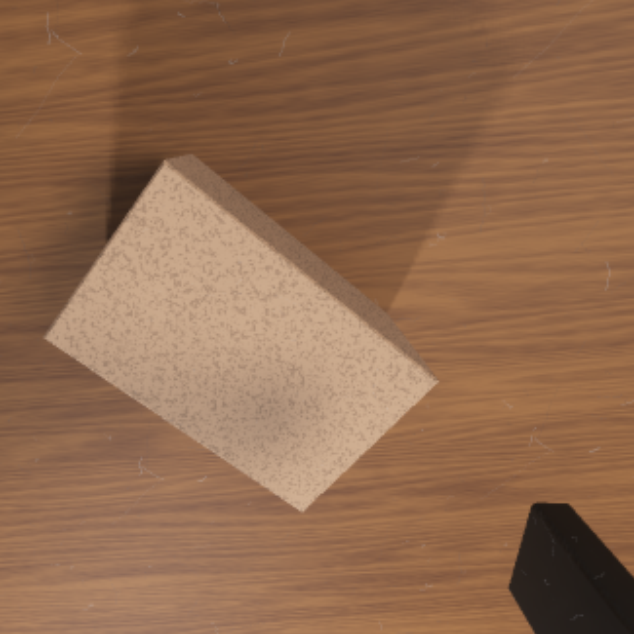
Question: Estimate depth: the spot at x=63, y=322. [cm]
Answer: 15.3 centimeters

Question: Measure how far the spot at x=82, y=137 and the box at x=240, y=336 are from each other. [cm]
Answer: 11.3 centimeters

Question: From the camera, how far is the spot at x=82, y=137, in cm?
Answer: 20.3 centimeters

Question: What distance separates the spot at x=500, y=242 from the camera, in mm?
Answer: 238 millimeters

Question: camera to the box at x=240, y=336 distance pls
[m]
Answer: 0.162 meters

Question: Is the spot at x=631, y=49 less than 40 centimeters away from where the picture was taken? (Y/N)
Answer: Y

